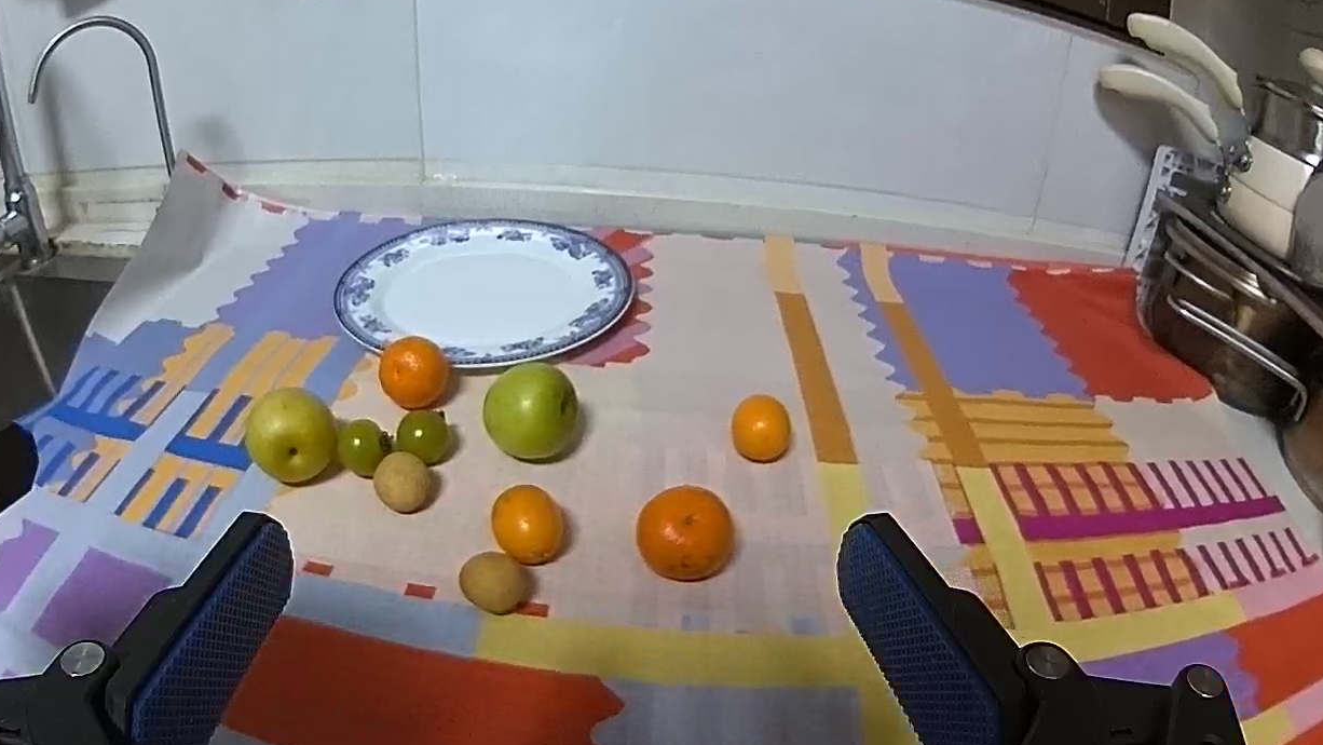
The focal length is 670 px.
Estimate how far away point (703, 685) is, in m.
0.227
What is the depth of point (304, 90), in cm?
56.5
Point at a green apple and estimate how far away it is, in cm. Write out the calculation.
Position in the image: (531, 411)
Opposite edges: (482, 414), (581, 414)
Size in pixels = 581 − 482 = 99 px
Real size ≈ 4.9 cm
Depth = focal length × real size ÷ size in pixels = 670 × 4.9 ÷ 99 = 33.2 cm
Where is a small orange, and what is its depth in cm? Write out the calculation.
Position in the image: (762, 429)
Opposite edges: (761, 394), (761, 462)
Size in pixels = 462 − 394 = 68 px
Real size ≈ 3.6 cm
Depth = focal length × real size ÷ size in pixels = 670 × 3.6 ÷ 68 = 35.5 cm
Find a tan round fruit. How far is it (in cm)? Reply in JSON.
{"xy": [401, 483], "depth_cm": 30.0}
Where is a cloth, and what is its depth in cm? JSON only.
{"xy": [726, 741], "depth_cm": 20.5}
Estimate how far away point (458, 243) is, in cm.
55.4
